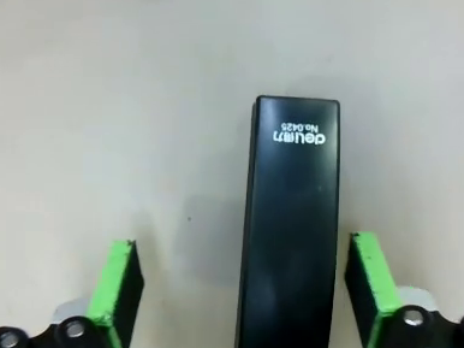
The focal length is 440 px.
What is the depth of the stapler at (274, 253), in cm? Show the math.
Actual size ~ 2.9 cm
Edge pixels: (241, 251), (336, 258)
Apparent size = sqrt((336 - 241)**2 + (258 - 251)**2) = 95 px
Distance from the camera = focal length * actual size / apparent size = 440 * 2.9 / 95 = 13.4 cm
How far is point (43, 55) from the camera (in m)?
0.184
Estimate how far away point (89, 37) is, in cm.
18.2
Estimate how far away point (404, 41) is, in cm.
16.9
